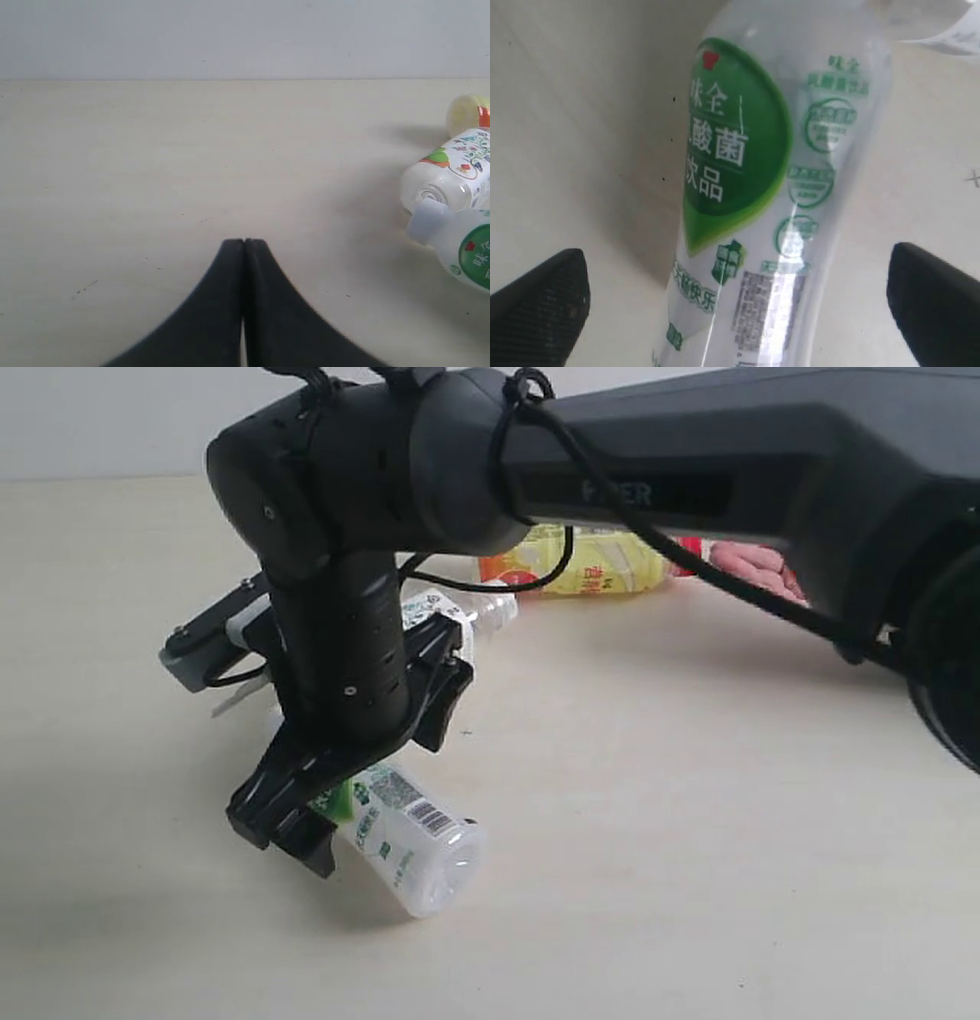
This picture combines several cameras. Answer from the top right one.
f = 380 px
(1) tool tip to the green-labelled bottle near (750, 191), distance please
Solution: 3 centimetres
